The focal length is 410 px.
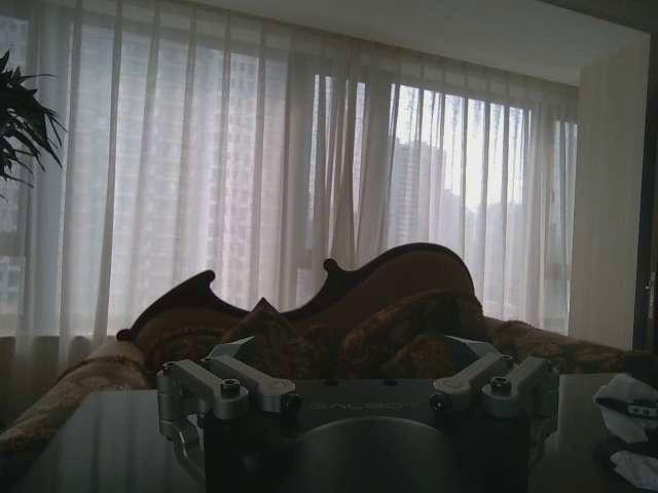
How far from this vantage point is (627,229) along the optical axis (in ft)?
6.96

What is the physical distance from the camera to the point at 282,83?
2.42 m

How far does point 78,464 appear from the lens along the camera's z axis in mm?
342

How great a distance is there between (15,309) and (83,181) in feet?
2.43

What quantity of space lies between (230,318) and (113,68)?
4.999 ft

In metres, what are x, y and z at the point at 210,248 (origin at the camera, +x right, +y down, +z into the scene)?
(-0.681, -0.015, 2.317)

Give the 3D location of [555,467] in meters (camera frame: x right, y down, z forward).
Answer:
(0.228, 0.219, 0.402)

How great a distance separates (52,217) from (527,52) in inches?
109.99

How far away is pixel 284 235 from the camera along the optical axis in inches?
95.81

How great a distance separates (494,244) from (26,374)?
9.609ft

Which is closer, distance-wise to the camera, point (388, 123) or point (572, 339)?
point (572, 339)

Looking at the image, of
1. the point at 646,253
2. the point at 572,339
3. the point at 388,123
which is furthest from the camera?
the point at 388,123

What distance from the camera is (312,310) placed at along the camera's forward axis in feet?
6.15

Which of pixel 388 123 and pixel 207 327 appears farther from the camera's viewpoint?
pixel 388 123

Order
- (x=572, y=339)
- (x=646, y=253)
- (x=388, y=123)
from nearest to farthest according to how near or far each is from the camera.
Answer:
1. (x=572, y=339)
2. (x=646, y=253)
3. (x=388, y=123)

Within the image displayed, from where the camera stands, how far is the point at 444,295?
1.79 meters

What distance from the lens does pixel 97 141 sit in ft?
7.03

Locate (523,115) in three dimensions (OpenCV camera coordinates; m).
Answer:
(1.435, -0.996, 2.957)

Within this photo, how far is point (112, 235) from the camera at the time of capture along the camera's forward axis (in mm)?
2167

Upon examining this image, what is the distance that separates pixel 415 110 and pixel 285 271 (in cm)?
139.3

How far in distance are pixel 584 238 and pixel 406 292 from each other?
126.3 cm

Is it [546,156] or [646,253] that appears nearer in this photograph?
[646,253]

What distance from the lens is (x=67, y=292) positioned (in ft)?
6.89
